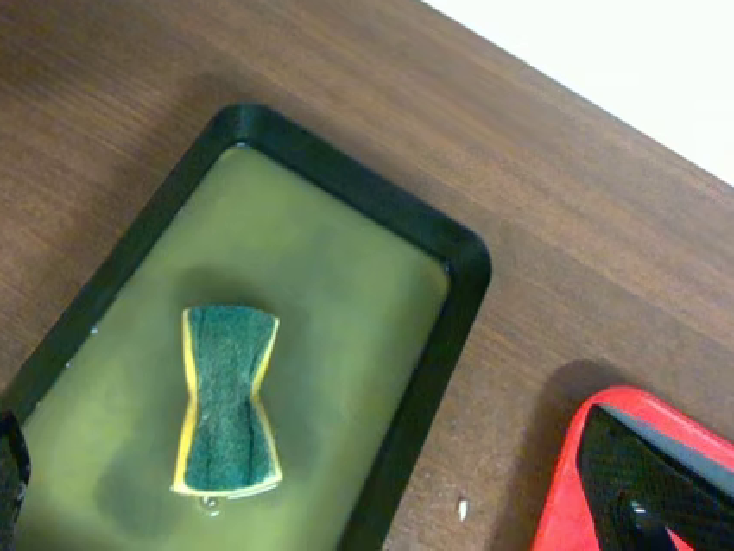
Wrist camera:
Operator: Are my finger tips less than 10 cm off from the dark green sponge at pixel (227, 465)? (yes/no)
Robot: no
